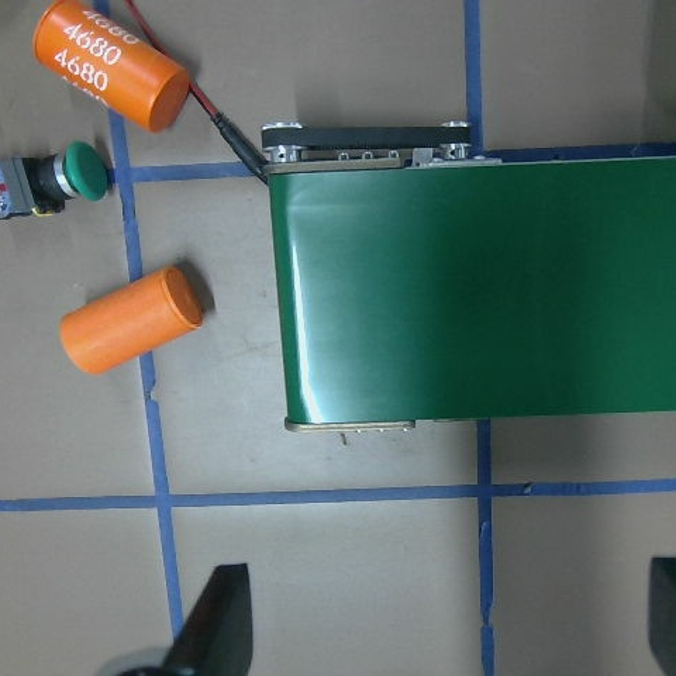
Before I pick it up, is the green button at (85, 169) wider than 0.015 m? Reply YES or NO. Answer: YES
Kindly provide the distance between the orange cylinder at (82, 45) and the green button at (85, 169). Tell me briefly. Answer: That's roughly 0.074 m.
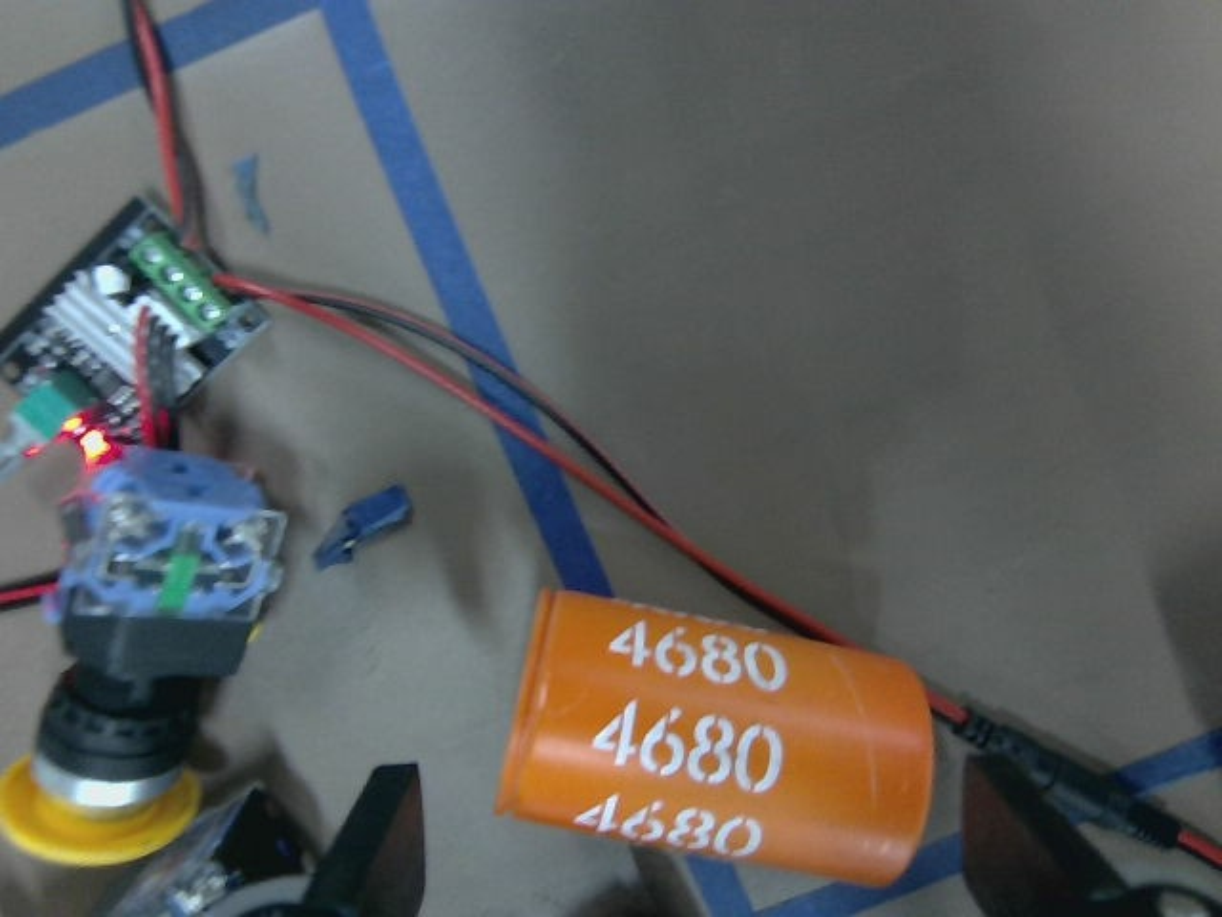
Before I pick it up, is the orange cylinder at (673, 730) wider than 0.07 m? Reply YES or NO. Answer: NO
Kindly provide the distance between the black connector at (1079, 791) and the orange cylinder at (673, 730). Tell me briefly. Answer: That's roughly 0.111 m.
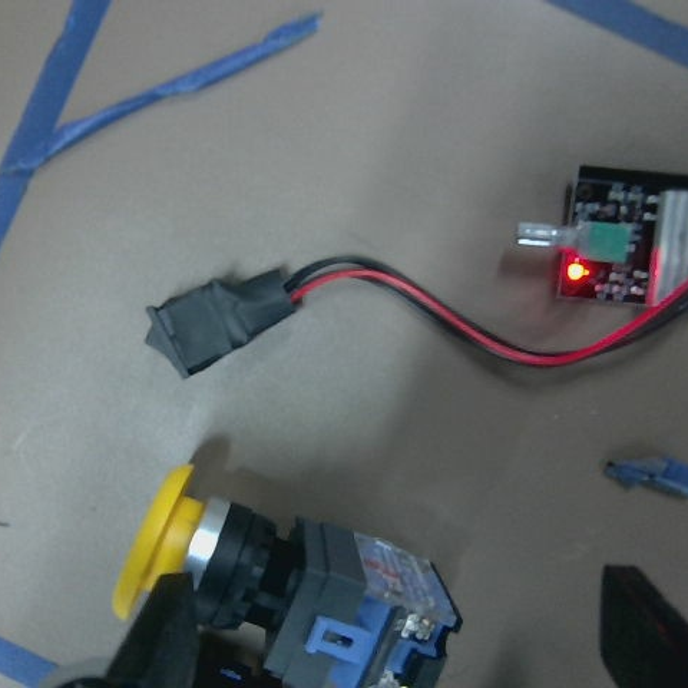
Before I pick it up, is the black connector at (204, 323) wider than 0.03 m? Reply YES or NO. Answer: NO
